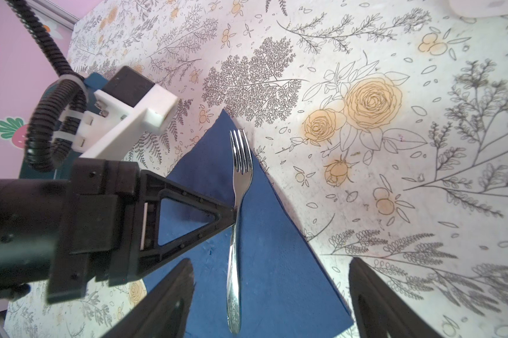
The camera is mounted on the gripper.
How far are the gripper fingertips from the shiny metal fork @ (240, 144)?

Around 123 millimetres.

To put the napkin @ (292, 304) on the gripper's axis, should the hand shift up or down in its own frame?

Down.

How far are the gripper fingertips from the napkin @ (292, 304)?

Around 79 millimetres.

